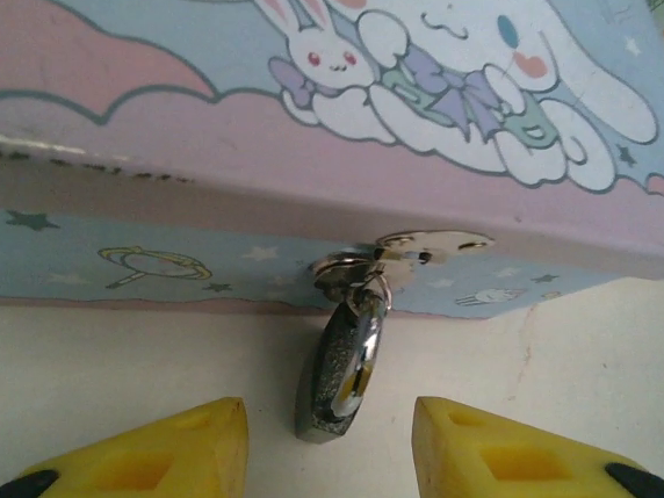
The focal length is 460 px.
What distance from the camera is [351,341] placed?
9.7 cm

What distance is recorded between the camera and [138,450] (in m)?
0.070

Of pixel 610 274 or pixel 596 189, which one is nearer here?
pixel 596 189

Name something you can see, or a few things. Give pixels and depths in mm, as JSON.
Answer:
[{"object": "padlock", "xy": [338, 375], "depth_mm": 96}, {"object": "light blue tin", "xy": [298, 113], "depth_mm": 61}]

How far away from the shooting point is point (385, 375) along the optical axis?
0.140 m

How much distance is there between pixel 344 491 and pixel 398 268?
6.9cm

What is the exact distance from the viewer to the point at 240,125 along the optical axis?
5.6 cm

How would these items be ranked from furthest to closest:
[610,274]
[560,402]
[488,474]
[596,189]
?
[560,402]
[610,274]
[596,189]
[488,474]

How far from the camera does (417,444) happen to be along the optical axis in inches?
3.54

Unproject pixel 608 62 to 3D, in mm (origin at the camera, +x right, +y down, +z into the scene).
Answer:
(67, -45, 111)

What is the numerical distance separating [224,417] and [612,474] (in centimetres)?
6.0

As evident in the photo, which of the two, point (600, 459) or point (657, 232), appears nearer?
point (600, 459)

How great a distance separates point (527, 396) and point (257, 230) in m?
0.137

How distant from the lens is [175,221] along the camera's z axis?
0.062 m

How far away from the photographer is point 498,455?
0.071 m

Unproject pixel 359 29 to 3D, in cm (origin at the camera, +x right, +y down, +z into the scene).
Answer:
(0.4, -3.5, 7.3)

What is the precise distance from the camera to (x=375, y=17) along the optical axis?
0.075m

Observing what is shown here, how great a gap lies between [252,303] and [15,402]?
0.055 m
